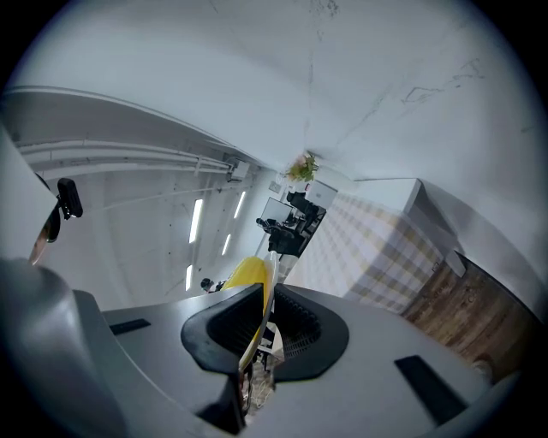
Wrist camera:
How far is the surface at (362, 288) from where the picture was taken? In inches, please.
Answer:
12.0 inches
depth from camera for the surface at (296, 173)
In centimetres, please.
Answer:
58.7 centimetres
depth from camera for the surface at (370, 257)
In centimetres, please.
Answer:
29.6 centimetres
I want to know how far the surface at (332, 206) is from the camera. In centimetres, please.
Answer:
78.7 centimetres
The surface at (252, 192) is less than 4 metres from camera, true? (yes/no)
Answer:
no
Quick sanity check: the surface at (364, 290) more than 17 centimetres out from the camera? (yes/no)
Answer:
yes
